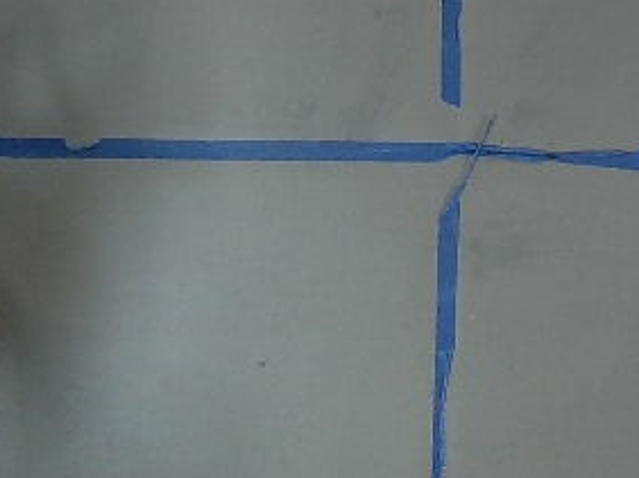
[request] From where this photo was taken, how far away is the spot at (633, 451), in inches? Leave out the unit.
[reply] 21.2
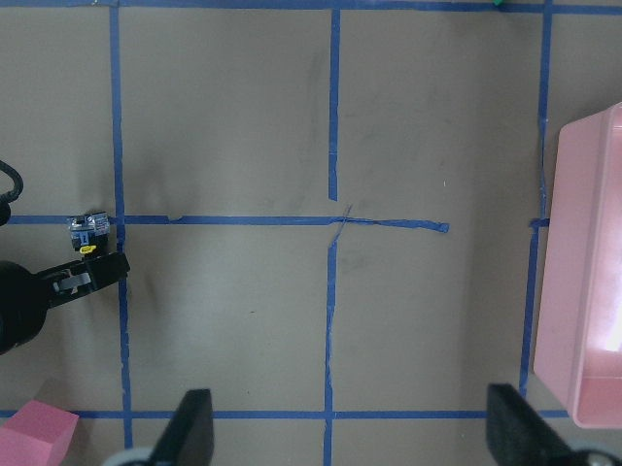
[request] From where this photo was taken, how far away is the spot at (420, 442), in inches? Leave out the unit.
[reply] 21.9
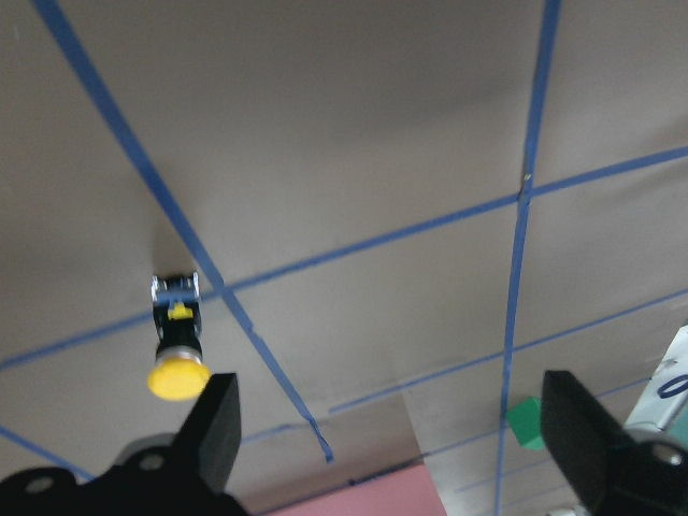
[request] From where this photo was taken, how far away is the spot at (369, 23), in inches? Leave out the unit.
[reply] 10.0
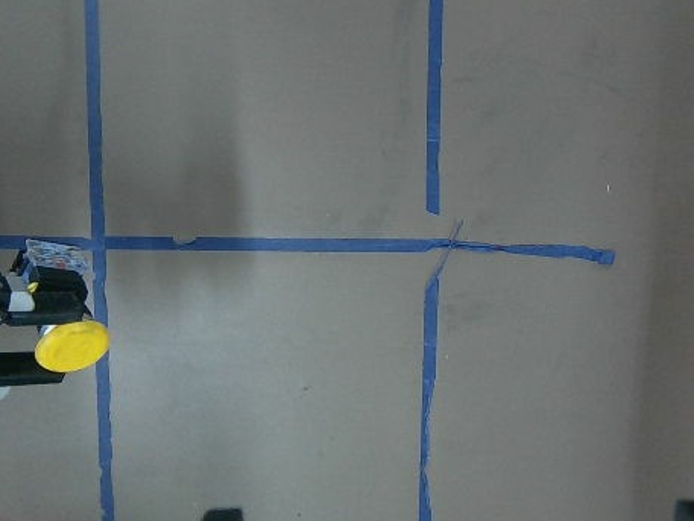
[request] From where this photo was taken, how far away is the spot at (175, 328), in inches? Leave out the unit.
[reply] 21.1
